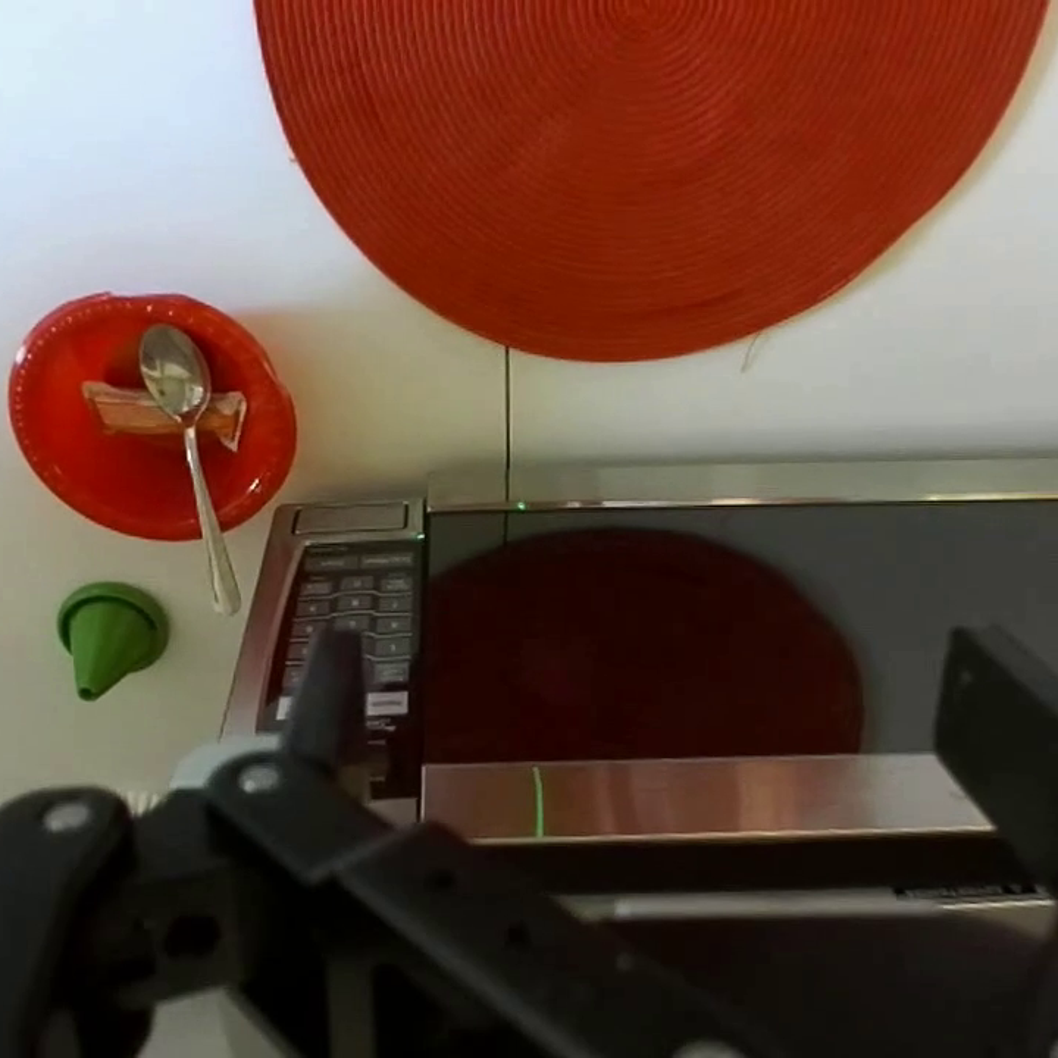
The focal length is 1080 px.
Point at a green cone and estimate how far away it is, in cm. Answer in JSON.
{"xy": [110, 635], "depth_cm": 67.3}
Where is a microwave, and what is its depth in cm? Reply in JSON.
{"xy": [686, 800], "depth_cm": 40.1}
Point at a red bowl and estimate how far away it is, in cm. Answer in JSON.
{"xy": [150, 484], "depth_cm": 61.8}
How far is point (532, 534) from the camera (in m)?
0.612
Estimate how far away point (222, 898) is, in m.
0.113
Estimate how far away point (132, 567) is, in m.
0.687
